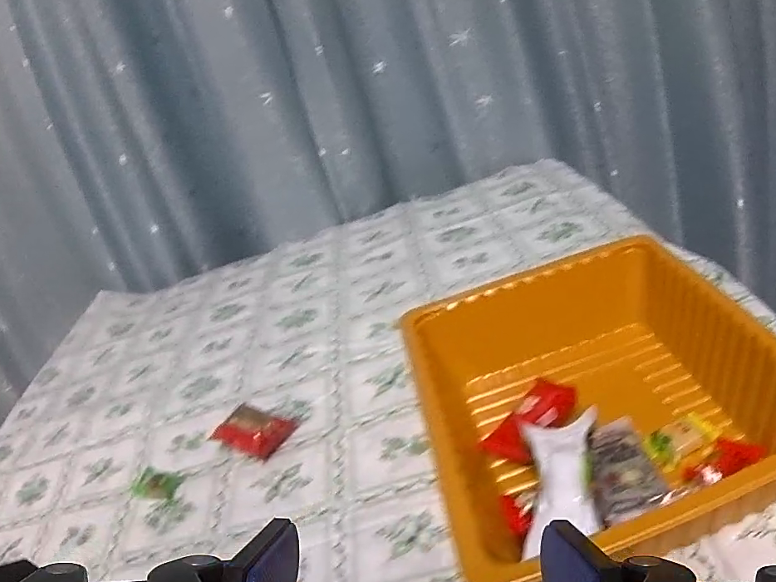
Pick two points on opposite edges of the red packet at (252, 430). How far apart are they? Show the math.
Physical size: about 5.3 cm
Edge pixels: (224, 420), (283, 442)
Size in the image = sqrt((283 - 224)^2 + (442 - 420)^2) = 63 px
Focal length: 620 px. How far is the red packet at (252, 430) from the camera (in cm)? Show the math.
Depth = focal length * physical size / size in the image = 620 * 5.3 / 63 = 52.2 cm
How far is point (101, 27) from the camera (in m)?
0.731
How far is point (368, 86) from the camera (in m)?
0.870
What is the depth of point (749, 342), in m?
0.339
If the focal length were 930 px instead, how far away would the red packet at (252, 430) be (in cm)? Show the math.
Depth = focal length * physical size / size in the image = 930 * 5.3 / 63 = 78.2 cm
